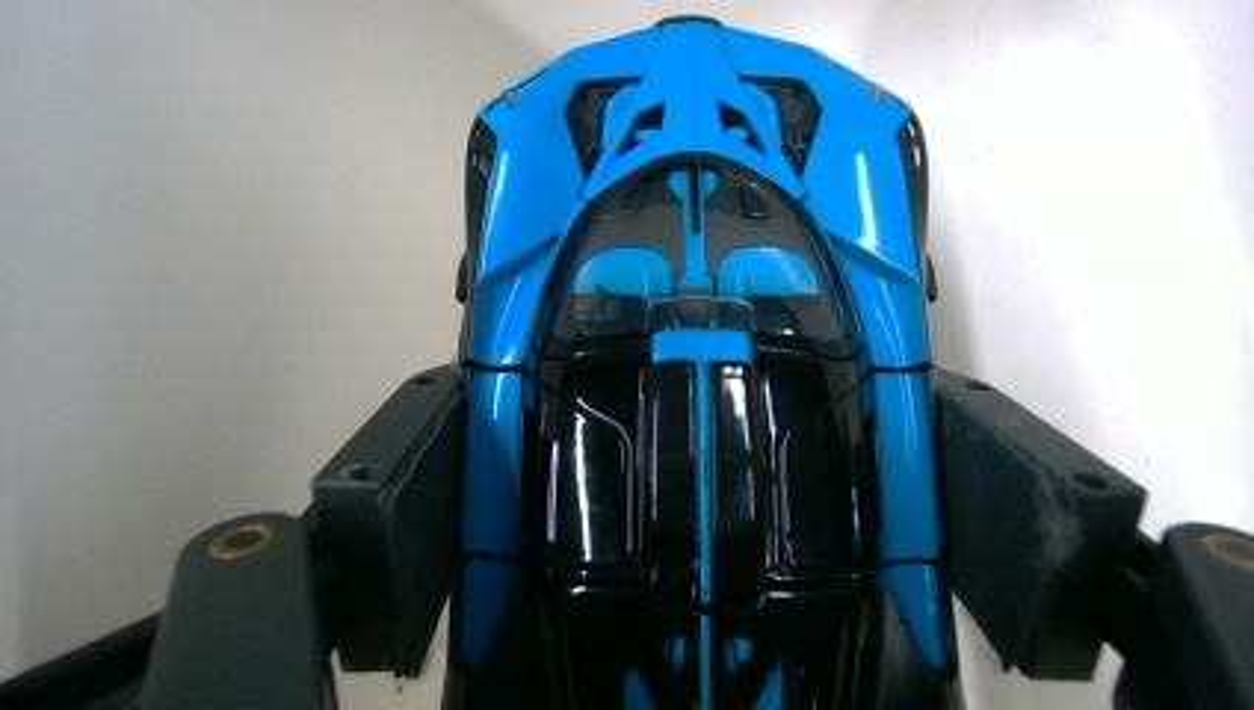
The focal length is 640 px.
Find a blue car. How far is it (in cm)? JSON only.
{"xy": [702, 513], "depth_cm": 6.8}
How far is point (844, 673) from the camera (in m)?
0.069
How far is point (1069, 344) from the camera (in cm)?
15.1
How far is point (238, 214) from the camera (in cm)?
20.8
